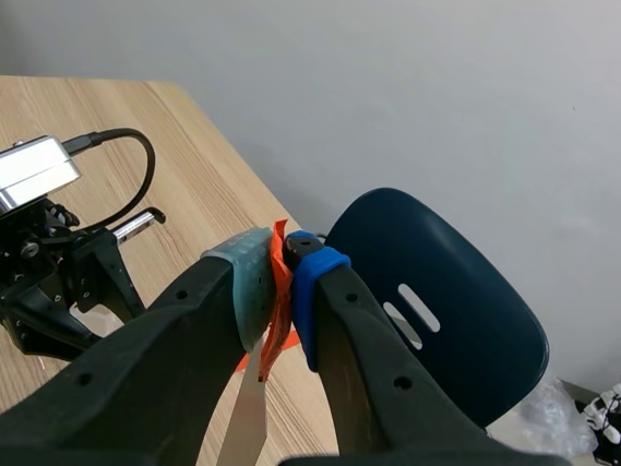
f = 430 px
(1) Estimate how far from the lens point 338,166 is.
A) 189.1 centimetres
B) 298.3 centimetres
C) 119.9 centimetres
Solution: C)
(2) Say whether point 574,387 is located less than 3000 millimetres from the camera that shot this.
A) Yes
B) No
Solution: A)
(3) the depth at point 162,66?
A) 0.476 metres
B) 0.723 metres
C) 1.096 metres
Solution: C)
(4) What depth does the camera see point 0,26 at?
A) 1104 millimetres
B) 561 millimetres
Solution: A)
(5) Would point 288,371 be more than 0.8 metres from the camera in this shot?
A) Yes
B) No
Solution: B)
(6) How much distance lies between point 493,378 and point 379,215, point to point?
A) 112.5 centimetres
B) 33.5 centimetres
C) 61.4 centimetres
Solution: B)
